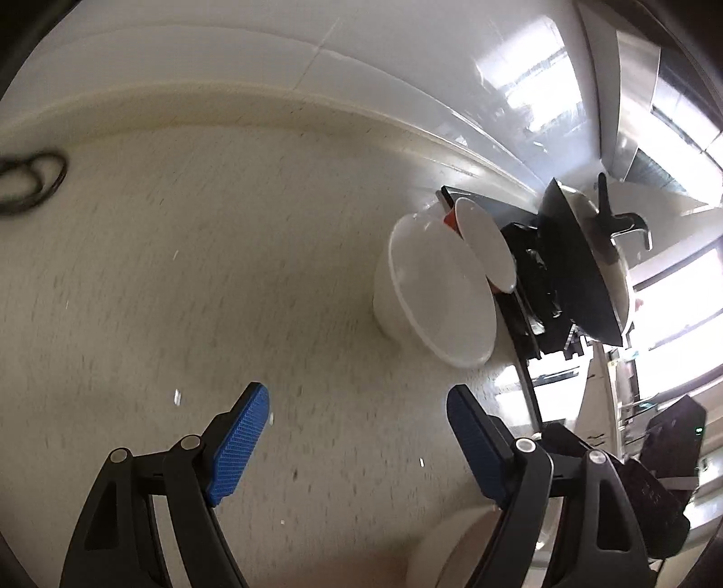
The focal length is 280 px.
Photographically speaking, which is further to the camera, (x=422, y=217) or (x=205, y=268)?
(x=422, y=217)

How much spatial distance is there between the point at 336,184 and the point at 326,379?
0.190 m

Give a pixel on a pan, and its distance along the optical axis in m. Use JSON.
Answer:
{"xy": [583, 267], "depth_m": 0.263}

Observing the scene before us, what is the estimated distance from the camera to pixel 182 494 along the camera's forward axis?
4.8cm

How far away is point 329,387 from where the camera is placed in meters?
0.188

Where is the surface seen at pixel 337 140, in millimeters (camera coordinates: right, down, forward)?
(-23, -204, 290)

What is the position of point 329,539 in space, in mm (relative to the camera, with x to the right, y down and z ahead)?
(-19, 158, 144)

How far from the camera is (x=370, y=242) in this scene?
10.19 inches

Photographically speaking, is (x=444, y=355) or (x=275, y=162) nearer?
(x=444, y=355)

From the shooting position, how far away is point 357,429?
188mm

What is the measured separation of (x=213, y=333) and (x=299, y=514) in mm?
130

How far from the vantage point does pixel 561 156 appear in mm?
546

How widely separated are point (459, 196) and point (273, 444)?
1.392 ft

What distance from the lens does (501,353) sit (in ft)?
1.080

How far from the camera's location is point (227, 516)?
0.120 metres

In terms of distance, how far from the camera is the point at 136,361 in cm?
12.5

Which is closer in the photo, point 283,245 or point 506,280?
point 283,245

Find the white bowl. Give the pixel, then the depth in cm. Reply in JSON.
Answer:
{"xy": [433, 294], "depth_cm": 23.2}

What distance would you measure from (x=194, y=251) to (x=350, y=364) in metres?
0.139
